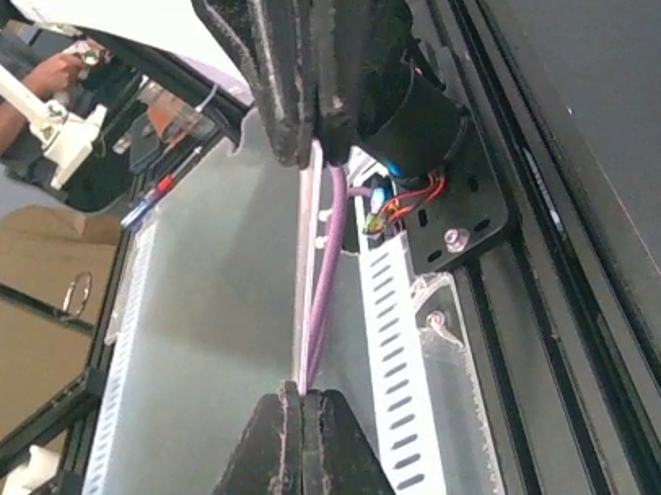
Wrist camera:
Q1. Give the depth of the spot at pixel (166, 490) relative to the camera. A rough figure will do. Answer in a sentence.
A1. The camera is separated from the spot at pixel (166, 490) by 51 centimetres.

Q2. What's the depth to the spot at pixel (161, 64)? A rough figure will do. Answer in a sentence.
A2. The spot at pixel (161, 64) appears at a camera distance of 69 centimetres.

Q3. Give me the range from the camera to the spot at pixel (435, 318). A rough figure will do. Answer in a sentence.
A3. The camera sees the spot at pixel (435, 318) at a depth of 37 centimetres.

